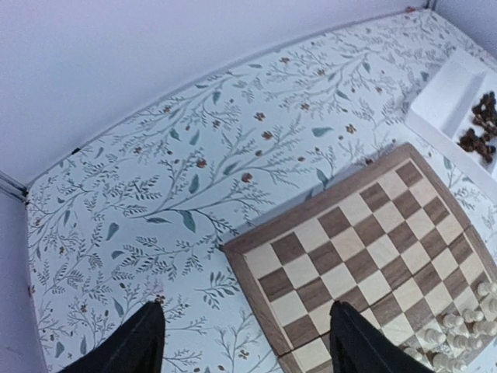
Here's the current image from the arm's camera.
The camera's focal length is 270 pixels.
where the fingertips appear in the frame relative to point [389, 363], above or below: above
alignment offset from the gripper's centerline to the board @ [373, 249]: right 14.1 cm / down 9.5 cm
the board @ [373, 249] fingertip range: 22.6 cm
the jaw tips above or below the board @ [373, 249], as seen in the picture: below
